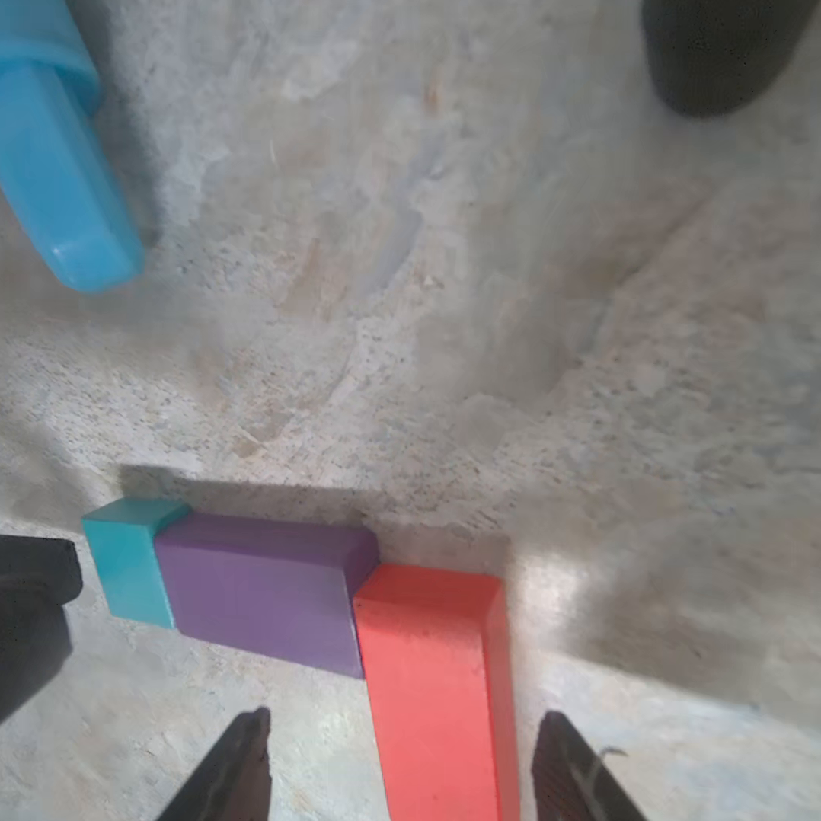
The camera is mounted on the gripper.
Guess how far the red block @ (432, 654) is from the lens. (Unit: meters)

About 0.10 meters

